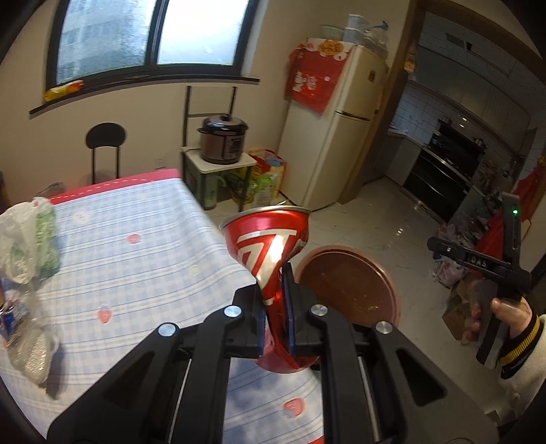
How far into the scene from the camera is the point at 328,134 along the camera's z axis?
1.290 m

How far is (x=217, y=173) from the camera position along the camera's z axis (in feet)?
4.571

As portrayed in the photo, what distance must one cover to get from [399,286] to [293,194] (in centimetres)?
114.0

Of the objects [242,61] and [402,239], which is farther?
[402,239]

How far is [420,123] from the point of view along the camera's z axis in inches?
98.71

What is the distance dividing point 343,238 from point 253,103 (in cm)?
127.6

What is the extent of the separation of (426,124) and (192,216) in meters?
3.618

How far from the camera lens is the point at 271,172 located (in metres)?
1.573

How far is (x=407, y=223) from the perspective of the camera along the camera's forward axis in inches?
82.07

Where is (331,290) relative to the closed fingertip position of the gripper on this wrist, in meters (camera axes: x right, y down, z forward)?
(0.162, 0.162, 0.413)

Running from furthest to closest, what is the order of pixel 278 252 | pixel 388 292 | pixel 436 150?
pixel 436 150
pixel 388 292
pixel 278 252

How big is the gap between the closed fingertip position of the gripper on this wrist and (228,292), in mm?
175

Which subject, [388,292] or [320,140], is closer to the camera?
[388,292]

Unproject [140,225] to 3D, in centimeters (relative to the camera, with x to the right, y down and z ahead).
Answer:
(-26.5, 1.2, 36.0)

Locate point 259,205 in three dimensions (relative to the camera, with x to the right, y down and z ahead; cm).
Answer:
(-10.8, -10.7, 164.5)

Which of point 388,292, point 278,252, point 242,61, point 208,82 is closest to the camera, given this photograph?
point 278,252

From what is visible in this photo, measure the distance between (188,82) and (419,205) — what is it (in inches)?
123.06

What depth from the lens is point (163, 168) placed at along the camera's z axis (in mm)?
1325

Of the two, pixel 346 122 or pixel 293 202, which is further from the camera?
pixel 293 202

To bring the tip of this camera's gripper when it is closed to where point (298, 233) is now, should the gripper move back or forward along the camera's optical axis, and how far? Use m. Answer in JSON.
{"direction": "back", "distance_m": 0.028}

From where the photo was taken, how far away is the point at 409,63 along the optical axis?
1075 mm

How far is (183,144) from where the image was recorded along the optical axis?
4.287ft

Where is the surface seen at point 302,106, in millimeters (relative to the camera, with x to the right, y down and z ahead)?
(217, -829, 1385)

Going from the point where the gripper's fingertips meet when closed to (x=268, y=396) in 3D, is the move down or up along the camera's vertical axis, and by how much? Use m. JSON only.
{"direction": "down", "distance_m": 0.176}

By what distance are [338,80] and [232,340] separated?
1446 millimetres

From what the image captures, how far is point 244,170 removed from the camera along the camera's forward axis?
4.671 feet

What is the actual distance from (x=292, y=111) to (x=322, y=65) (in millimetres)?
459
